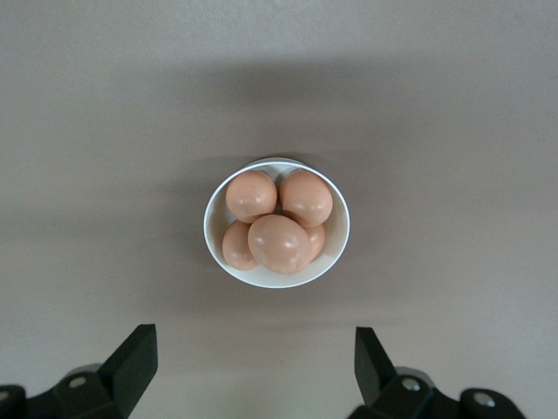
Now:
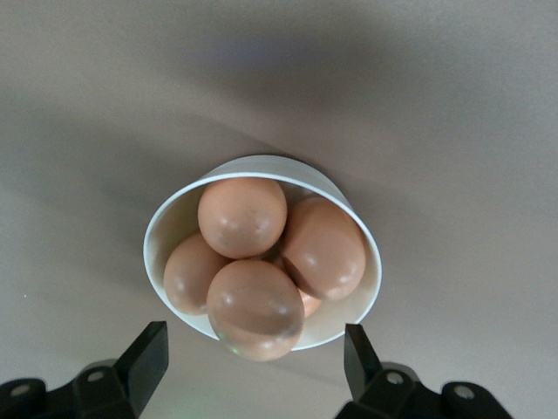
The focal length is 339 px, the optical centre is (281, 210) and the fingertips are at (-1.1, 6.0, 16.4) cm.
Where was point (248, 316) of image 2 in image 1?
[274, 245]
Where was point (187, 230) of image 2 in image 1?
[228, 222]
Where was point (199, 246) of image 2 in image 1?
[236, 226]
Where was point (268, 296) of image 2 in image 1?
[281, 231]
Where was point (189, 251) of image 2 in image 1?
[233, 232]
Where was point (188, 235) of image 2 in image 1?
[230, 225]
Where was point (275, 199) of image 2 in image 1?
[264, 179]
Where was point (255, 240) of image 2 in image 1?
[262, 204]
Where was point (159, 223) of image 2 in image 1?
[210, 219]
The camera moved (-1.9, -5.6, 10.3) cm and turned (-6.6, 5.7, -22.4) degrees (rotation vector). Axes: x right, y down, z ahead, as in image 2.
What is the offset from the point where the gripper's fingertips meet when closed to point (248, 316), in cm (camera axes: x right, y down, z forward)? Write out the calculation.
In image 1: (274, 245)
Lens distortion: small
Without the rotation = (274, 245) rotated by (6.6, -5.7, 22.4) degrees = (236, 195)
Disparity in y = 195 - 316 = -121 px
Pixels from centre = 195 - 210 = -15 px
Depth = (focal length × move down - pixels from centre × move ahead) / disparity = (339 × (-5.6) - (-15) × 10.3) / (-121) = (-1898.4 - (-154.5)) / (-121) = -1743.9 / (-121) = 14.4 cm
Right of the camera = (x - centre x) × depth / focal length = (248 - 281) × 14.4 / 339 = -1.4 cm
Down from the camera = (y - centre y) × depth / focal length = (316 - 210) × 14.4 / 339 = 4.5 cm
From the fingertips = (right, down, depth) - fingertips = (-1.4, 4.5, 14.4) - (-1.1, 6.0, 16.4) = (-0.3, -1.5, -2.0) cm
Between the fingers? maybe
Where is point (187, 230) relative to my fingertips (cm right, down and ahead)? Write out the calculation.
In image 1: (228, 222)
Lens distortion: small
Without the rotation = (228, 222) rotated by (6.6, -5.7, 22.4) degrees = (200, 155)
Disparity in y = 155 - 230 = -75 px
Pixels from centre = 155 - 210 = -55 px
Depth = (focal length × move down - pixels from centre × move ahead) / disparity = (339 × (-5.6) - (-55) × 10.3) / (-75) = (-1898.4 - (-566.5)) / (-75) = -1331.9 / (-75) = 17.8 cm
Right of the camera = (x - centre x) × depth / focal length = (187 - 281) × 17.8 / 339 = -4.9 cm
Down from the camera = (y - centre y) × depth / focal length = (230 - 210) × 17.8 / 339 = 1.1 cm
From the fingertips = (right, down, depth) - fingertips = (-4.9, 1.1, 17.8) - (-1.1, 6.0, 16.4) = (-3.8, -4.9, 1.4) cm
Between the fingers? no
